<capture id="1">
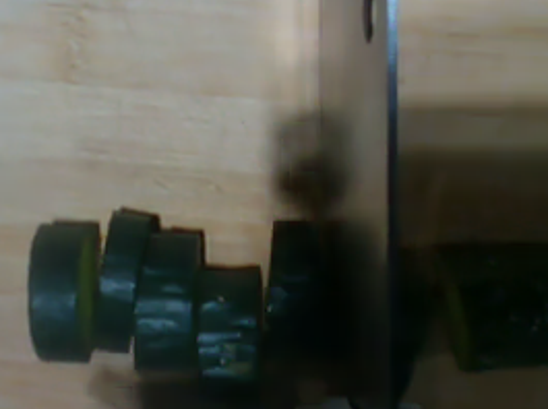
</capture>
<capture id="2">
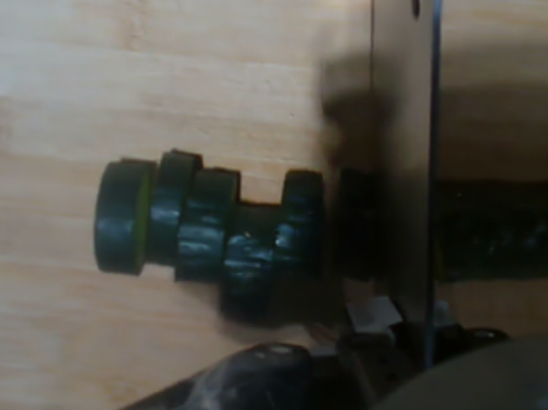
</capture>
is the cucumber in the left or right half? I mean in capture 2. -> left
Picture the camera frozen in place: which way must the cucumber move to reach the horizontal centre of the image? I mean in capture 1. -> right
